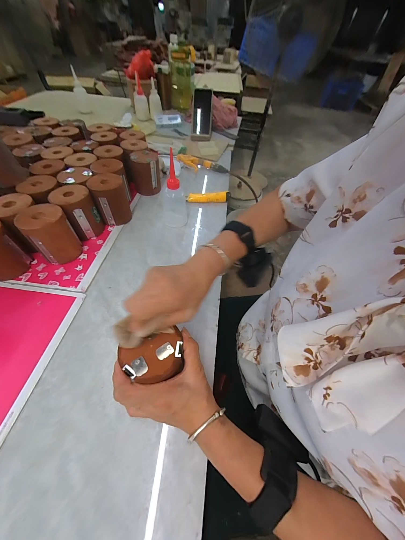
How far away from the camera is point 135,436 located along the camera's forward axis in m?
0.267

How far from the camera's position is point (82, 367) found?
0.313 metres

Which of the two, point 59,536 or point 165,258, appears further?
point 165,258

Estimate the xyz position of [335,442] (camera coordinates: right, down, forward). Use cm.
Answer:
(10.9, 14.2, 16.0)

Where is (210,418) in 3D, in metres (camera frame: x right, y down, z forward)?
(0.009, 0.173, 0.228)

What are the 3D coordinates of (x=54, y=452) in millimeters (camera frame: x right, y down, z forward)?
(-190, 233, 250)

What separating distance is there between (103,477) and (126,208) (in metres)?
0.503

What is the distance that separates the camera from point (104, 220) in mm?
504

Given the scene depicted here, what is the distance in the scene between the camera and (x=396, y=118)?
6.26 inches

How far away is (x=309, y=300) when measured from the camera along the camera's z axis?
0.201 metres

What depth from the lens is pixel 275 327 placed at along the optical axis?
24.2 cm

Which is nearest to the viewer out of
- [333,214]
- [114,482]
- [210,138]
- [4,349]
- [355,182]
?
[355,182]

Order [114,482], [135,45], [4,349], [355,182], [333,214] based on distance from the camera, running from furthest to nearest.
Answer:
1. [135,45]
2. [4,349]
3. [114,482]
4. [333,214]
5. [355,182]

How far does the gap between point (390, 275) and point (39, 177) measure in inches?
25.21

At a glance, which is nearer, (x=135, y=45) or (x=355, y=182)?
(x=355, y=182)

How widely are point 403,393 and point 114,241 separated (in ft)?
1.702

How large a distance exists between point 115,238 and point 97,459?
0.409m

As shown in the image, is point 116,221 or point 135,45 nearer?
point 116,221

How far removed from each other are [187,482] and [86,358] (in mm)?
222

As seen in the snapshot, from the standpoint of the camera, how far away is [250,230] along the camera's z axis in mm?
293

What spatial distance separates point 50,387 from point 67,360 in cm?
3.9

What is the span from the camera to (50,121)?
66.5 cm

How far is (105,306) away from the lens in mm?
377
